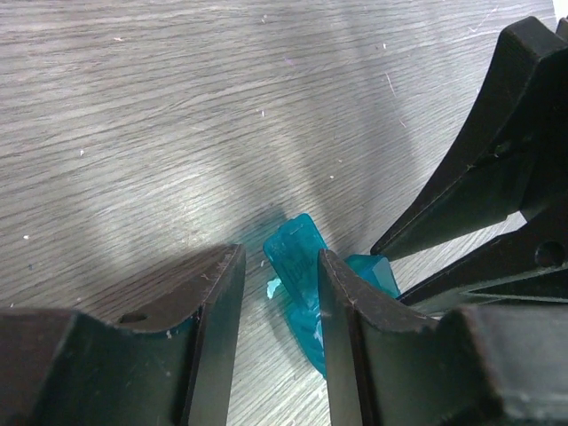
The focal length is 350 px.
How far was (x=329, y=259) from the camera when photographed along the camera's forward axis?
0.125m

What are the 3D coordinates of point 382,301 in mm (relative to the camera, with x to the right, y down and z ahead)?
(25, 22, 88)

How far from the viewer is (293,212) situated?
172 mm

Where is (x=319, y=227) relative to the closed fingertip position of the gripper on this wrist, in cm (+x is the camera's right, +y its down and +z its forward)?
(2.0, -1.0, 3.2)

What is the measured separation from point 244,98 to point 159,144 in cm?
4.7

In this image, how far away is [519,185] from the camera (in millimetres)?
153

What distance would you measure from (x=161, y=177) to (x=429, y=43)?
0.228 metres

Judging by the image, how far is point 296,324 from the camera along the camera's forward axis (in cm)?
15.9

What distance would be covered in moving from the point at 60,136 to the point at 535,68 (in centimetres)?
15.6

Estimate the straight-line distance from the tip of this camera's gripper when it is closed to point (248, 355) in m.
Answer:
0.047

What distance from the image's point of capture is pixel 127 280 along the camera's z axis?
12.6 cm

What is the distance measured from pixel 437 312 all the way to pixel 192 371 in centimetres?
13.7

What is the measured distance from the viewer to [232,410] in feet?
0.481

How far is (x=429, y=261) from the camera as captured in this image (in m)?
0.238

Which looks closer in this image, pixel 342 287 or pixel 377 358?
pixel 377 358

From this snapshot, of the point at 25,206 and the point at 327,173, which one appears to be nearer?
the point at 25,206

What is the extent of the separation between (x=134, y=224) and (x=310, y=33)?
0.136m

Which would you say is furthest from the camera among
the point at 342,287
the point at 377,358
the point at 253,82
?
the point at 253,82

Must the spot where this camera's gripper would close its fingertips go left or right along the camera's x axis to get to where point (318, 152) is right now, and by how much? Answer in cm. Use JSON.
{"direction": "right", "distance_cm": 2.0}

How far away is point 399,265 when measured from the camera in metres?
0.219

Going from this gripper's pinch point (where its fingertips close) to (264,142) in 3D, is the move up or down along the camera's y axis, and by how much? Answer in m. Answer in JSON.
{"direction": "up", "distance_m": 0.051}

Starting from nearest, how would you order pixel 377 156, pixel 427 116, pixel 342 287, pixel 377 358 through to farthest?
pixel 377 358 → pixel 342 287 → pixel 377 156 → pixel 427 116

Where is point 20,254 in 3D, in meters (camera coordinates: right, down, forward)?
(-0.083, 0.013, 0.108)

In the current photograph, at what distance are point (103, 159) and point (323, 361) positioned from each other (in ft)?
0.402

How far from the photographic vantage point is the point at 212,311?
8.3 cm

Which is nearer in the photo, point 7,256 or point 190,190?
point 7,256

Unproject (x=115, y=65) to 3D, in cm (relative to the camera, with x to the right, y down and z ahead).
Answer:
(-6.3, -5.6, 12.8)
